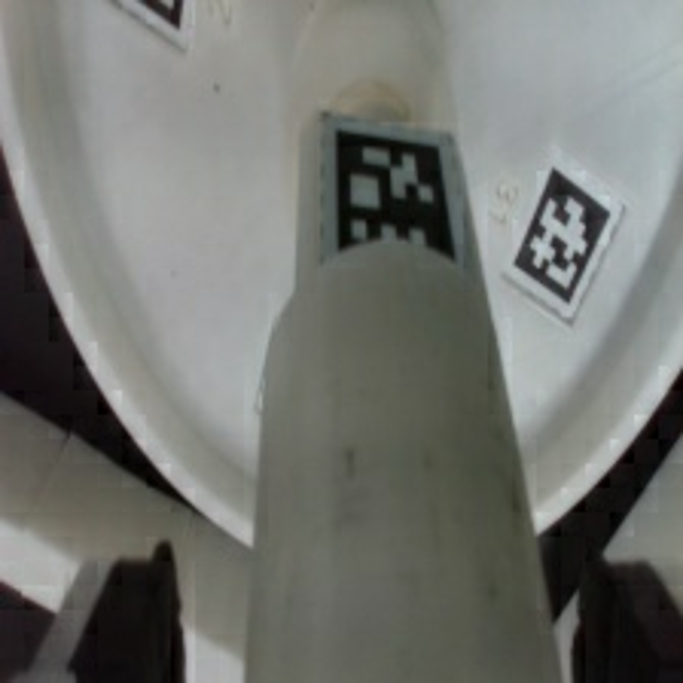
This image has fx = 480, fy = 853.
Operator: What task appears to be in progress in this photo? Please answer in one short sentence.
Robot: A gripper appears to be positioned around a pale cylindrical part, perhaps to grasp or handle it.
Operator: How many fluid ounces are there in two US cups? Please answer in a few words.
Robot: 16 US fluid ounces
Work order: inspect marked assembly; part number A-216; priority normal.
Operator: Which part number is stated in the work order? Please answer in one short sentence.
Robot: The part number stated is A-216.
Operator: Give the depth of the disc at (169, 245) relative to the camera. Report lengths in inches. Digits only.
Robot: 6.1
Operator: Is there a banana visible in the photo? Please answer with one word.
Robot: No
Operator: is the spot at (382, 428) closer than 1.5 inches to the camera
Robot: no
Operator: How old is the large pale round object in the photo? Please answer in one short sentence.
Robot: The photo does not show how old it is.
